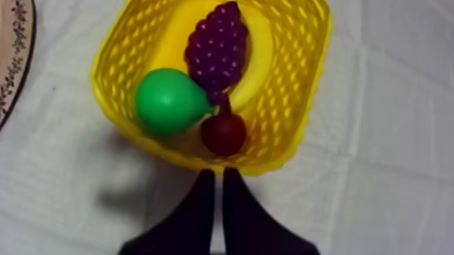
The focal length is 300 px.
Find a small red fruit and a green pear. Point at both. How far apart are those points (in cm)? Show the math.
Small red fruit: pixel (223, 132), depth ≈ 28.7 cm
Green pear: pixel (169, 101), depth ≈ 26.1 cm
Offset in the image plane ≈ 5.6 cm
Depth offset = 28.7 - 26.1 = 2.6 cm
Distance = √(offset in the image plane² + depth offset²) = √(5.6² + 2.6²) = 6.2 cm
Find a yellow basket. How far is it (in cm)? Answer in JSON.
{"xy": [302, 14], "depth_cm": 29.9}
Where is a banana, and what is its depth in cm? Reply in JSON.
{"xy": [262, 67], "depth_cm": 31.5}
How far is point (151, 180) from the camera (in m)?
0.298
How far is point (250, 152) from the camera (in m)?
0.276
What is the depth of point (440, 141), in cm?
40.6
